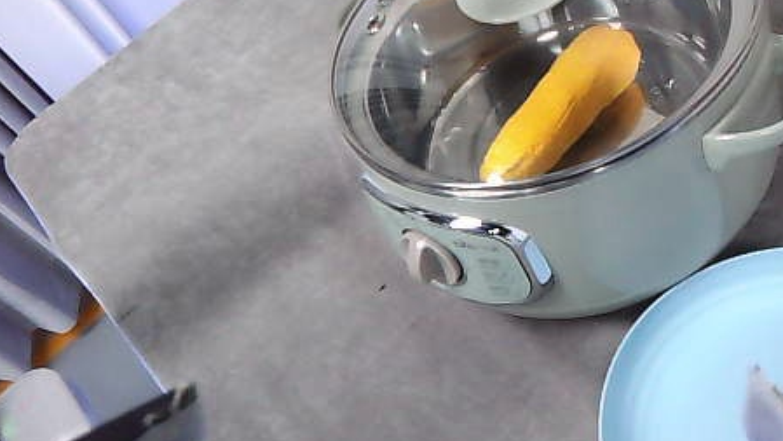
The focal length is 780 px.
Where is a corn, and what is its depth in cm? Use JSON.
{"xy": [564, 100], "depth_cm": 46.2}
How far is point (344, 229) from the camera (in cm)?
57.7
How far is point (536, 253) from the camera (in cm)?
39.0
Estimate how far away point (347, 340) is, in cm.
51.7
